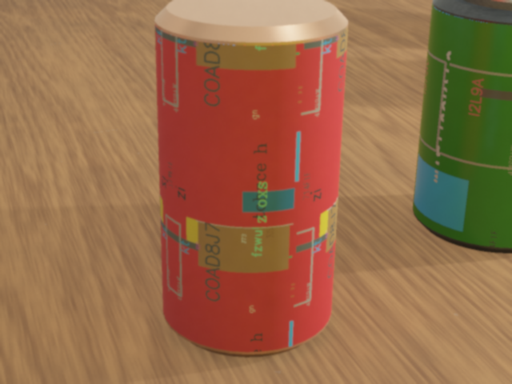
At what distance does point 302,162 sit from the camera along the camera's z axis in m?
0.295

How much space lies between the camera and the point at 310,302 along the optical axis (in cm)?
32.1

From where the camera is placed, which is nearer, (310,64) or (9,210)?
(310,64)

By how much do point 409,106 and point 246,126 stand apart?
33.6cm

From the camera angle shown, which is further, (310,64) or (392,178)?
(392,178)

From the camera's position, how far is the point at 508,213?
15.41 inches

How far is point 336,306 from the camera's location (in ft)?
1.176

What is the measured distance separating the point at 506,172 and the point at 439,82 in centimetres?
4.9

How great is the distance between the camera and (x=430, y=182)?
16.10 inches

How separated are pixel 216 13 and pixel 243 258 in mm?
83

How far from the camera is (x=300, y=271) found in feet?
1.023

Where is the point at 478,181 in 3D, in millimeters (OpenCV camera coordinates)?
(98, -5, 389)

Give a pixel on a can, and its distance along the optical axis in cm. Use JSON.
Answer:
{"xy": [249, 170], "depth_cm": 29.0}

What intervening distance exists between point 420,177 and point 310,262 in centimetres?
12.4

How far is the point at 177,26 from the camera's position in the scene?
0.933 feet

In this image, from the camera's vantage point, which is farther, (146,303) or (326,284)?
(146,303)

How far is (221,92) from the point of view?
28.1 cm

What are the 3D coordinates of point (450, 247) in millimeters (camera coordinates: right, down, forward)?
(90, 26, 409)
